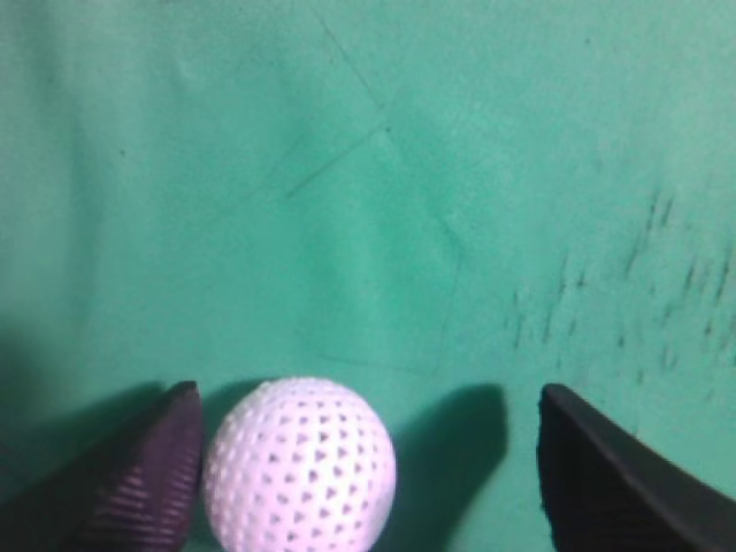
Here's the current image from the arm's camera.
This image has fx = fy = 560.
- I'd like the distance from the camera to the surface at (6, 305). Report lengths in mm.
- It's roughly 147 mm from the lens.
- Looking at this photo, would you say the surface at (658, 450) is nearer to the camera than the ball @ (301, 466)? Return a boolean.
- false
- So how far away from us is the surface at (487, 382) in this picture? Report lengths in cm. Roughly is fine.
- It's about 14 cm away.
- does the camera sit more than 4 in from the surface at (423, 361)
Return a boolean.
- true
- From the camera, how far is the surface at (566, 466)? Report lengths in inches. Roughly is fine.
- The camera is 4 in from the surface at (566, 466).
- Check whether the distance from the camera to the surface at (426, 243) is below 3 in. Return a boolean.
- false
